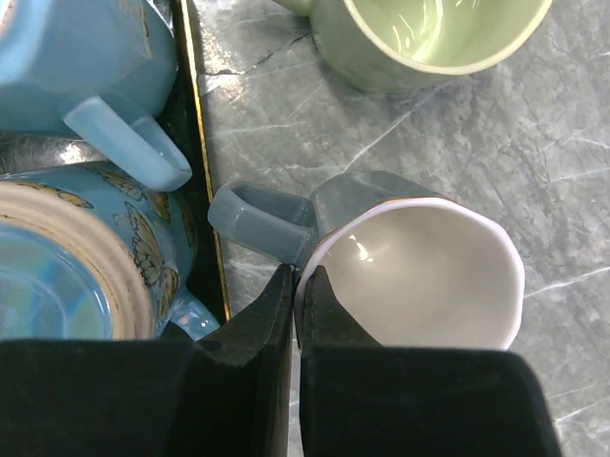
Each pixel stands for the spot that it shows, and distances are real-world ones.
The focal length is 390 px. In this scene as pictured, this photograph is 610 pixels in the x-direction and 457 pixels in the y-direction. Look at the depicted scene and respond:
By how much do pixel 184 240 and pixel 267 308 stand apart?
0.341 ft

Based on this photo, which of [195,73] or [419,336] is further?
[195,73]

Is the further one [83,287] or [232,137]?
[232,137]

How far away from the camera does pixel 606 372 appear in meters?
0.297

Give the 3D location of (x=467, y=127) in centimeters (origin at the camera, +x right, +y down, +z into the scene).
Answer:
(10.2, -6.3, 23.9)

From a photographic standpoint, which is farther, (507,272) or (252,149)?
(252,149)

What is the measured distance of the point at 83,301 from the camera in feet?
0.381

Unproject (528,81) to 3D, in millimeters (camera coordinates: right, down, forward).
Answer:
(141, -93, 237)

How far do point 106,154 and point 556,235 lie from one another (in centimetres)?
27.8

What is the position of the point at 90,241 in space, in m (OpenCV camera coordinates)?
(-0.062, 0.004, 0.113)

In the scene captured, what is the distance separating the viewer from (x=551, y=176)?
9.98 inches

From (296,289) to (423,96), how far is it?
0.166m

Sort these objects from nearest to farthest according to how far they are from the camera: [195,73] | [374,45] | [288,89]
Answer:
[374,45] → [195,73] → [288,89]

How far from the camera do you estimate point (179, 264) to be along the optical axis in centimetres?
17.1

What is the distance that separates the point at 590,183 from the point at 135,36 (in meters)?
0.287

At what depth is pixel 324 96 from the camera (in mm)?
224

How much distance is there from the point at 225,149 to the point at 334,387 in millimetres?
207

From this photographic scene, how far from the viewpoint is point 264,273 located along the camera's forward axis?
244 millimetres

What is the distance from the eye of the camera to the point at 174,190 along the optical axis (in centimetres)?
20.6

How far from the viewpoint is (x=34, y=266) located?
0.369 feet

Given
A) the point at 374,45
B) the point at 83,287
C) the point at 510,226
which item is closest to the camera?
the point at 83,287

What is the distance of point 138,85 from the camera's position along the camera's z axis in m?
0.157

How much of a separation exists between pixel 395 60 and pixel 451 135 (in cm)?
11.5
